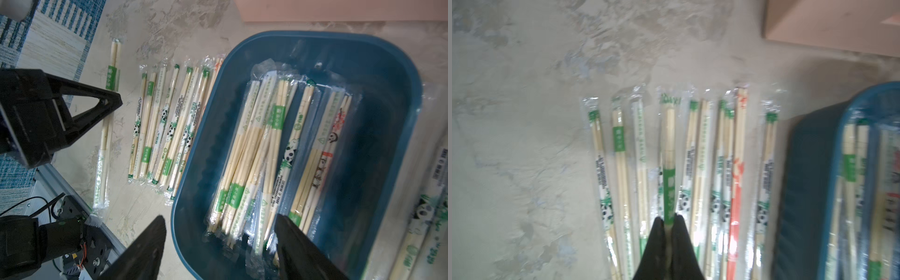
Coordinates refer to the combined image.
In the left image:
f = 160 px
Question: How much left-right adjustment before the fingers are lined up with the paired disposable chopsticks near (264, 121), in inches? Roughly is fine. Answer in JSON. Use signs: + is right.
Answer: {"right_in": 2}

Question: How much left-right adjustment before the fingers are lined up with the teal storage box near (387, 121), in inches? Roughly is fine. Answer in JSON. Positive means right.
Answer: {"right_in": 5}

Question: How far forward, along the gripper's axis, is the paired disposable chopsticks near (264, 121) from the tips of the jaws, in inches? Roughly is fine. Answer in JSON.
Answer: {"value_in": 5}

Question: How far from the camera would you say the teal storage box near (387, 121) is, in inches? Roughly is fine. Answer in JSON.
Answer: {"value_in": 5}

